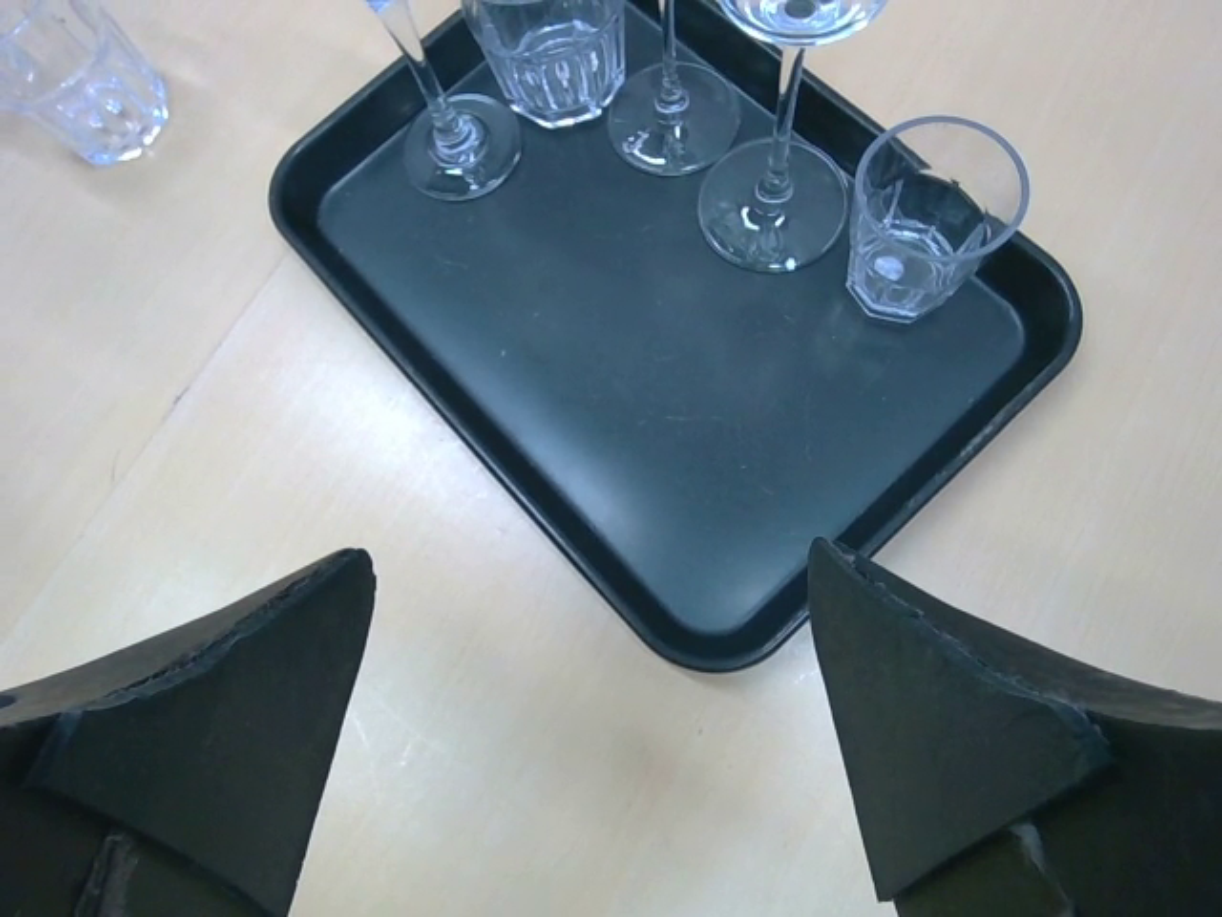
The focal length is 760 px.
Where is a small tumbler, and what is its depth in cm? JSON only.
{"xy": [940, 190], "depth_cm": 32.7}
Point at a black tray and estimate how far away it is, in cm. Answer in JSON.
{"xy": [694, 415], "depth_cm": 34.8}
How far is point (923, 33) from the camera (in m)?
0.385
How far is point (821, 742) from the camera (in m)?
0.306
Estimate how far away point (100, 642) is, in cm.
35.6
